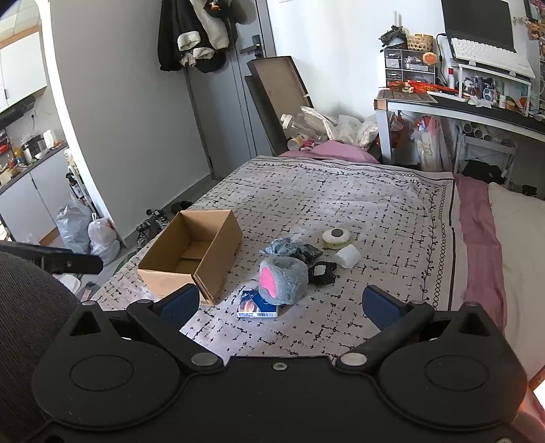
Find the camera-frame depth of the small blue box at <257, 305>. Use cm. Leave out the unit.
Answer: 42.6
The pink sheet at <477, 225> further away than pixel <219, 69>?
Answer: no
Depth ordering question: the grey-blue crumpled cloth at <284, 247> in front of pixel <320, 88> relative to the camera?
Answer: yes
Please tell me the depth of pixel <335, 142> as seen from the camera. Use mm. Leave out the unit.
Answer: 983
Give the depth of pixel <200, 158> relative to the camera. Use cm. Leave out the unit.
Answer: 194.2
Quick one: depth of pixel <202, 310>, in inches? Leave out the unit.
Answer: 18.8
